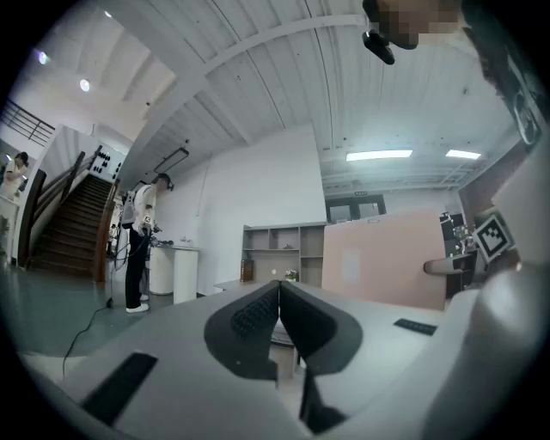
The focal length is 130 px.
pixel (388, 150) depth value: 1.484 metres
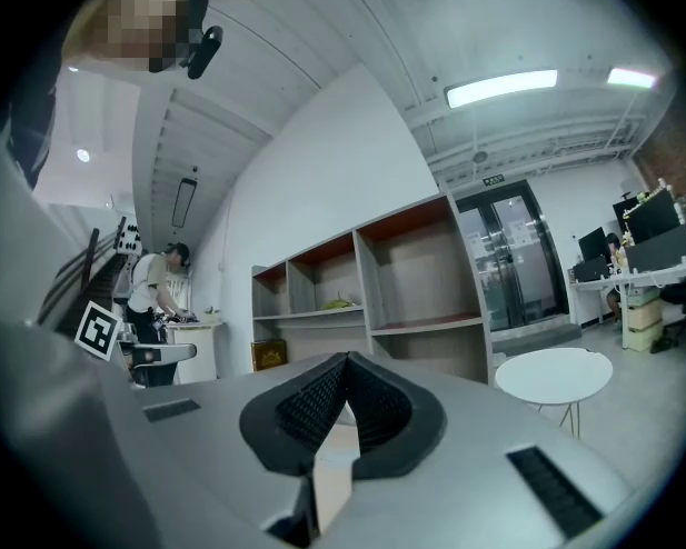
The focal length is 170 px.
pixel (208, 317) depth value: 1.462 metres
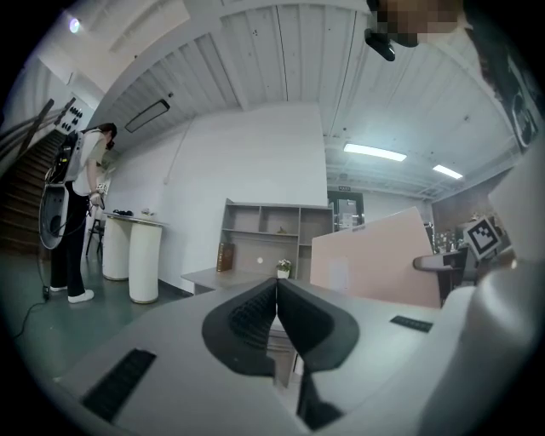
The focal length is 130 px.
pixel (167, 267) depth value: 1.151 metres
